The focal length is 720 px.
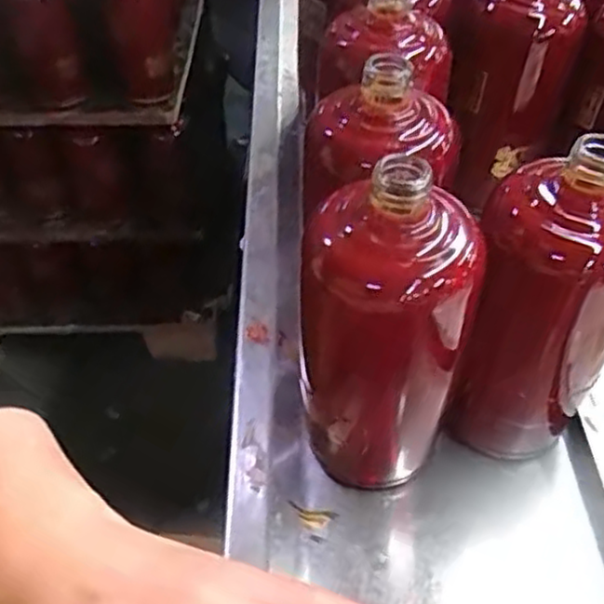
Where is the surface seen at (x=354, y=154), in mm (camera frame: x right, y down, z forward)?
(27, -76, 373)

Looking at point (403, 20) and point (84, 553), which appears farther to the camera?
point (403, 20)

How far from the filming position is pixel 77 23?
0.972 m

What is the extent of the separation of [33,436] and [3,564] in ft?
0.203

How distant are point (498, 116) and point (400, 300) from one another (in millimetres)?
282

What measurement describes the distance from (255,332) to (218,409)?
890mm

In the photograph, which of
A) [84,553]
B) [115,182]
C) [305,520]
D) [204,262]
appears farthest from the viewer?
[204,262]

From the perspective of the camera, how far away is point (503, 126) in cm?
53.6

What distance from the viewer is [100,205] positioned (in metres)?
1.133

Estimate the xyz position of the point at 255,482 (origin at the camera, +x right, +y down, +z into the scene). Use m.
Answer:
(-0.026, 0.102, 0.406)

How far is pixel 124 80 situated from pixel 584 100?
2.242ft

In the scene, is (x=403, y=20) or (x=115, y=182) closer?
(x=403, y=20)

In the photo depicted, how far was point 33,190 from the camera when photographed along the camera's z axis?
44.81 inches

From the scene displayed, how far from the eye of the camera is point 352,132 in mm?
372

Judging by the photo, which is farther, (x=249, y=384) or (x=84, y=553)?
(x=249, y=384)

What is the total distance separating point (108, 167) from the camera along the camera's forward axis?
1.131 m

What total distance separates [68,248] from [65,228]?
16.1cm

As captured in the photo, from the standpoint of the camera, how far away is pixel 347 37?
456mm

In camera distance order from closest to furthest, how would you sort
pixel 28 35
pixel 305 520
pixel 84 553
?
pixel 84 553, pixel 305 520, pixel 28 35

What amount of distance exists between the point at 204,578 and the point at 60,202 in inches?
38.98

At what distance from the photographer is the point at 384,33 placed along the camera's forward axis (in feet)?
1.443

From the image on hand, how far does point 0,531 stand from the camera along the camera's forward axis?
11.09 inches

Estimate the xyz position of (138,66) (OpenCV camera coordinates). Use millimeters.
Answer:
(-225, -323, 1003)
